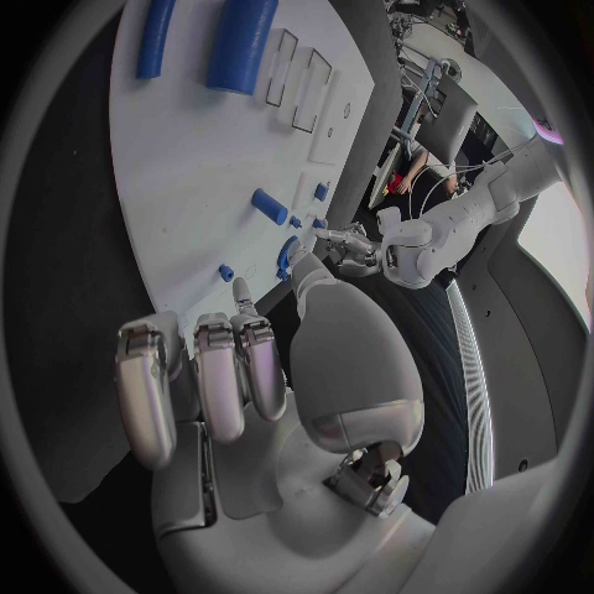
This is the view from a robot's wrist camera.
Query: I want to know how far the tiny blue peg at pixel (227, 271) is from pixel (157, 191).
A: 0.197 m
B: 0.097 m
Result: B: 0.097 m
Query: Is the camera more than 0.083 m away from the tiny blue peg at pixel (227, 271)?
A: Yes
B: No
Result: A: Yes
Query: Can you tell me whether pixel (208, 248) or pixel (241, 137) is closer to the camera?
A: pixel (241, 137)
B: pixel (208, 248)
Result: A: pixel (241, 137)
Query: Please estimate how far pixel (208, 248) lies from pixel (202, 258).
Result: 0.010 m.
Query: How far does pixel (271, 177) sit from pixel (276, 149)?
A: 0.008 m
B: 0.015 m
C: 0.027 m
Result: C: 0.027 m
